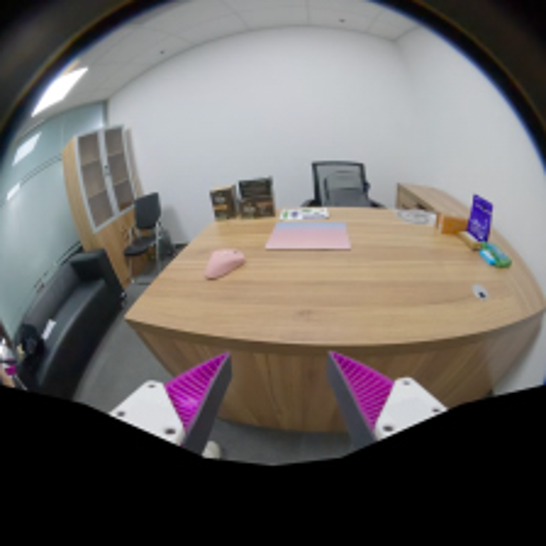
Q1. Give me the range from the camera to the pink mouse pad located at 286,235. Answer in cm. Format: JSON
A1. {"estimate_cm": 71.7}

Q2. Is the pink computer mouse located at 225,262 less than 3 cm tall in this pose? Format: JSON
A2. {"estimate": false}

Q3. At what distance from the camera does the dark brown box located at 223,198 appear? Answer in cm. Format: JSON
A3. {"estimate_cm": 88.3}

